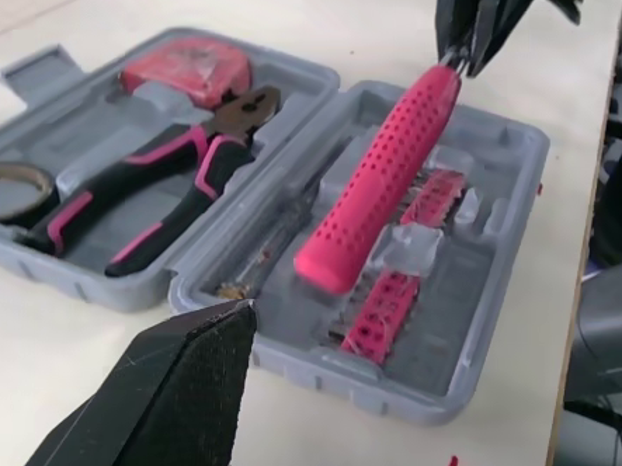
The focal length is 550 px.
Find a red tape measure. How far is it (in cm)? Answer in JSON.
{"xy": [184, 69], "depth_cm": 31.1}
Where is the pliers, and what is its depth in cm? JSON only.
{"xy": [117, 188], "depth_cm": 24.2}
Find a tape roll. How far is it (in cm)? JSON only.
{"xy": [2, 190], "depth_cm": 23.7}
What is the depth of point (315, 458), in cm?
18.6
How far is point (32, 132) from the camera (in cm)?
26.3
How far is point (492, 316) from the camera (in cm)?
22.0
